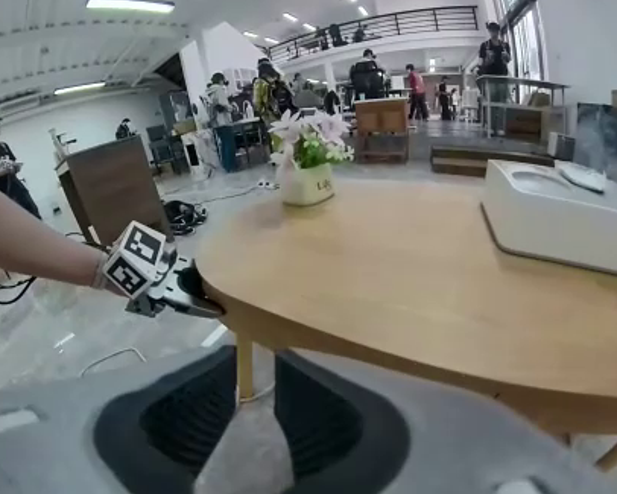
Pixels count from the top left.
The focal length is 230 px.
Where in the image can you see a round light-wood coffee table?
[444, 292]

In terms of distance from the camera, by what margin does the spot at [237, 113] exceed the spot at [167, 342]? Give it in metres. Just the number.
2.72

Would you say the spot at [408, 143] sits under 1 m away from the camera? (yes/no)
No

